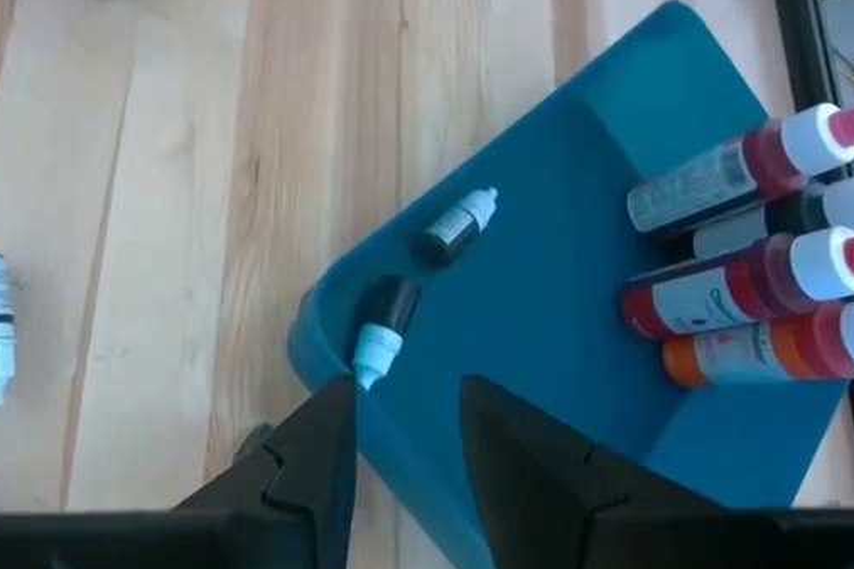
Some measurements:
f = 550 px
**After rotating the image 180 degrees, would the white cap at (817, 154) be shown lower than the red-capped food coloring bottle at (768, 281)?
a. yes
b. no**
a

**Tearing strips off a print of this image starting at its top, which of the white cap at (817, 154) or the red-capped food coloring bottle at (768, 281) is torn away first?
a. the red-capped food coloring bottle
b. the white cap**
b

